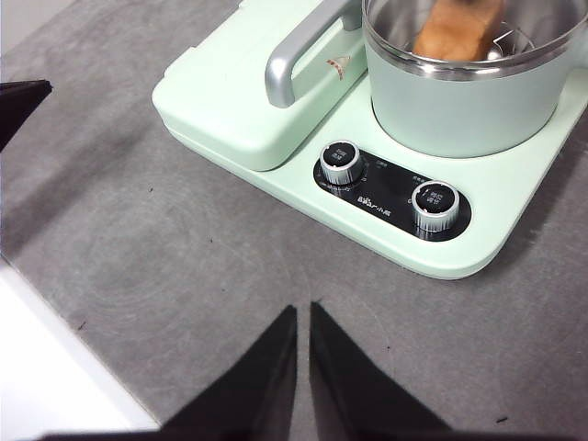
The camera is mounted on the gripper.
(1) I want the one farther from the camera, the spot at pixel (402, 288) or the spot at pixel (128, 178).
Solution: The spot at pixel (128, 178).
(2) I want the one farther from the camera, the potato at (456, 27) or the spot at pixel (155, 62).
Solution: The spot at pixel (155, 62).
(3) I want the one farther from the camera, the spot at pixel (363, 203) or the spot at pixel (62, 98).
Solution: The spot at pixel (62, 98).
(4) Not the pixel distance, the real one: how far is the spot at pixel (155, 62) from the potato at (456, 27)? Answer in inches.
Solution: 17.7 inches.
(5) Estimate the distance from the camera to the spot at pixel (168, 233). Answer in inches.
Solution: 17.0 inches.
